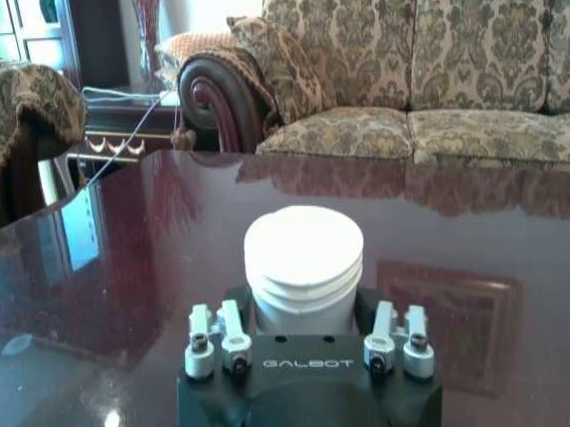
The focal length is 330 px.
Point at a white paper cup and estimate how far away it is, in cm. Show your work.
Position in the image: (303, 250)
Edges: (246, 270), (361, 270)
Size in the image = 361 - 246 = 115 px
Actual size ≈ 6.5 cm
Depth = focal length * actual size / size in the image = 330 * 6.5 / 115 = 18.7 cm
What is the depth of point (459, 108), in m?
1.428
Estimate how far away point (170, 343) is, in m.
0.284
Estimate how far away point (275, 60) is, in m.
1.260
